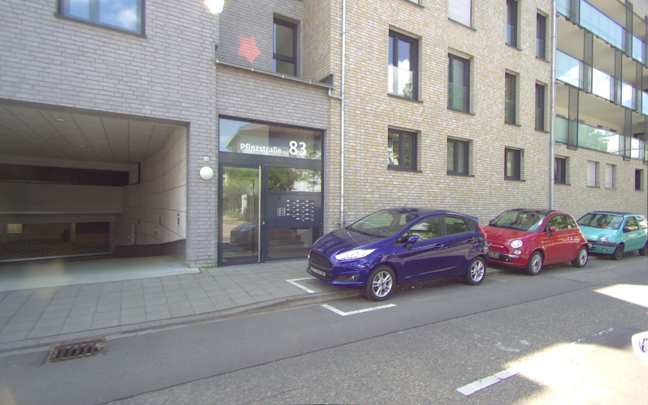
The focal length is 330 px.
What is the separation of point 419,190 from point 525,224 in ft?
10.3

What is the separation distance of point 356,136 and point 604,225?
8719mm

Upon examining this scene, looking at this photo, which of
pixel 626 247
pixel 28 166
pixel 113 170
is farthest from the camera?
pixel 113 170

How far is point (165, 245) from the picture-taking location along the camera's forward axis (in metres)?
11.9

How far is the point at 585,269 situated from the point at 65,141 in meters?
16.8

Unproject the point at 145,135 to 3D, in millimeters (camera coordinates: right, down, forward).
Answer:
(-5818, -2165, 10708)

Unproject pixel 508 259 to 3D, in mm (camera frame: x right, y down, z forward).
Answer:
(4297, 1235, 7852)

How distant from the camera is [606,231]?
10.6 metres

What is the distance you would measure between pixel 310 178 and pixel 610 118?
22889 millimetres

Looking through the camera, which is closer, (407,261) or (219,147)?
(407,261)

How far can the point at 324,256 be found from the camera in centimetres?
568

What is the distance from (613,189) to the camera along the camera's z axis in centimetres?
1837

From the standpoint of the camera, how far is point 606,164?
18276 millimetres

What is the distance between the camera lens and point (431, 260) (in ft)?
20.0

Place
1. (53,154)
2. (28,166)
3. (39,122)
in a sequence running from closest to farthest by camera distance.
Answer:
(39,122)
(53,154)
(28,166)

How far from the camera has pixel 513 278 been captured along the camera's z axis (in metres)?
7.15

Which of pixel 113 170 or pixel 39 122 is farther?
pixel 113 170

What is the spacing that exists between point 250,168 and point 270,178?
123 inches

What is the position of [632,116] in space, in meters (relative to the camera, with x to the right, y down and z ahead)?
(19.60, -5.46, 21.26)

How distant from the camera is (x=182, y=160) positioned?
7774 millimetres

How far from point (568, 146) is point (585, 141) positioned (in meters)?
2.20

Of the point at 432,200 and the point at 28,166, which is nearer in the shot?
the point at 432,200

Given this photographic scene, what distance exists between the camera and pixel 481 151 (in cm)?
1228
